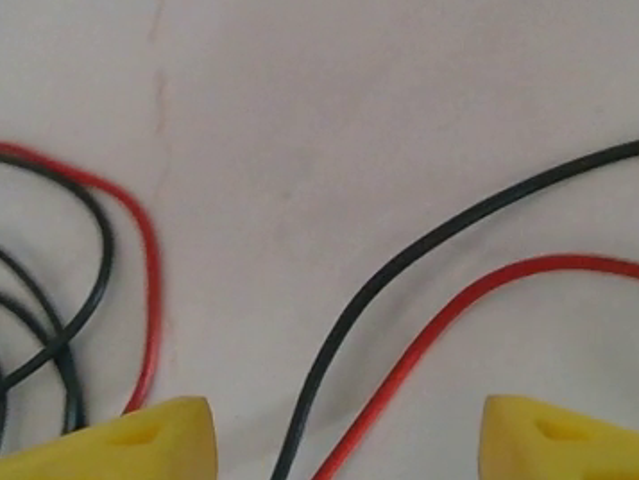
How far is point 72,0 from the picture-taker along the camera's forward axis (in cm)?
20.9

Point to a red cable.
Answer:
(602,265)

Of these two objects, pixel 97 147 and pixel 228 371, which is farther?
pixel 97 147

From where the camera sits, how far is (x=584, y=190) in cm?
14.5

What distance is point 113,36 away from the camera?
200 mm

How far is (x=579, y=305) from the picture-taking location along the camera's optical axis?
143 millimetres

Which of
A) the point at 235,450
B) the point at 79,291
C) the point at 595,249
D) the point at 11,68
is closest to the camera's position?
the point at 595,249

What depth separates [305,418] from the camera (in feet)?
0.525

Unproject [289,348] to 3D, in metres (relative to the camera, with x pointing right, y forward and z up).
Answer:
(-0.007, 0.166, -0.025)

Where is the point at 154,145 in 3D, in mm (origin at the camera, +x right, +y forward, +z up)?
(-44, 189, 25)

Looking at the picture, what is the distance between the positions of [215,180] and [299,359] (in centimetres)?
5.0

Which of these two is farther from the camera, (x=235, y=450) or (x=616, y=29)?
(x=235, y=450)

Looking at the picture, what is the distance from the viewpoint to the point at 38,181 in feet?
0.666

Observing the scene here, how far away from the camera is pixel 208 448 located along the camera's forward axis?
95 mm

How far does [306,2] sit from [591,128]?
3.08 inches

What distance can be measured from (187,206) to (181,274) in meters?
0.017

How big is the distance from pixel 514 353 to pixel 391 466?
35 millimetres

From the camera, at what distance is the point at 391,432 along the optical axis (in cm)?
15.4

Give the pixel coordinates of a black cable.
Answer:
[475,215]
